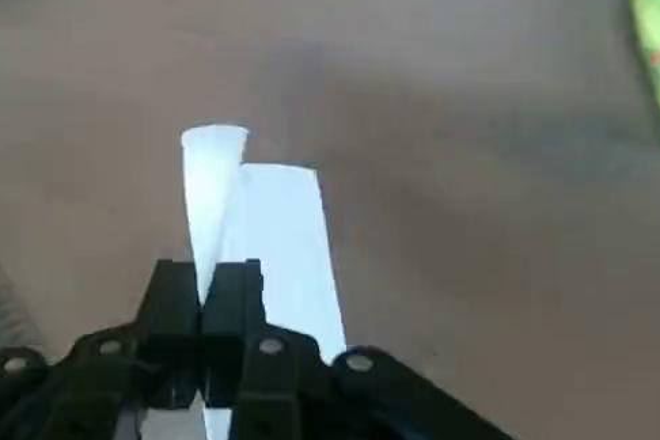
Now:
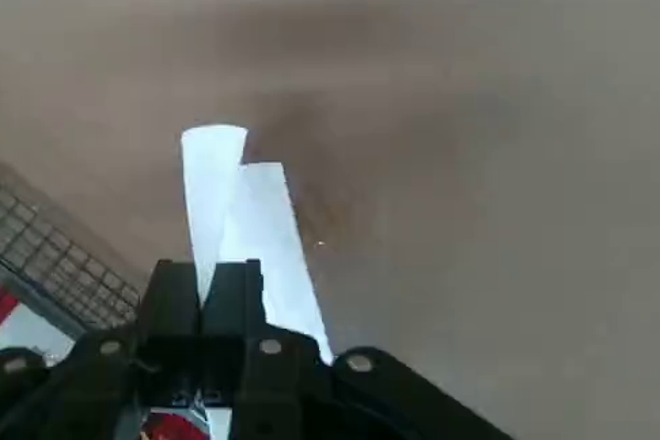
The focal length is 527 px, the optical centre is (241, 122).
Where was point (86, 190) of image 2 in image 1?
[28, 283]
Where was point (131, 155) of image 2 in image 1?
[57, 274]
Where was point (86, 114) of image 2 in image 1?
[41, 245]
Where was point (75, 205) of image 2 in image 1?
[20, 289]
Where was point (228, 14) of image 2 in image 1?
[123, 225]
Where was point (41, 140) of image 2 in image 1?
[14, 249]
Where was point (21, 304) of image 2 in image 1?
out of view
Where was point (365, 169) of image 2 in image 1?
hidden
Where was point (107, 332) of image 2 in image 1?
on the gripper
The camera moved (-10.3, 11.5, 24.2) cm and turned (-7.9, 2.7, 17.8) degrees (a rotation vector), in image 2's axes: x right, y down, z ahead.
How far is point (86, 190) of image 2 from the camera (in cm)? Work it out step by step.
Match in image 1: (28, 283)
Lens distortion: small
With the camera's turn undone = (28, 283) rotated by (7.9, -2.7, -17.8) degrees = (56, 269)
Disparity in y = 269 - 190 = 79 px
Pixels from centre = 269 - 122 = 147 px
Depth = (focal length * move down - pixels from centre * move ahead) / disparity = (527 * 11.5 - 147 * 24.2) / 79 = (6060.5 - 3557.4) / 79 = 2503.1 / 79 = 31.7 cm
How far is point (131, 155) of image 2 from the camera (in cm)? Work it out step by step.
Match in image 1: (57, 274)
Lens distortion: small
With the camera's turn undone = (57, 274) rotated by (7.9, -2.7, -17.8) degrees = (80, 252)
Disparity in y = 252 - 155 = 97 px
Pixels from centre = 252 - 122 = 130 px
Depth = (focal length * move down - pixels from centre * move ahead) / disparity = (527 * 11.5 - 130 * 24.2) / 97 = (6060.5 - 3146) / 97 = 2914.5 / 97 = 30.0 cm
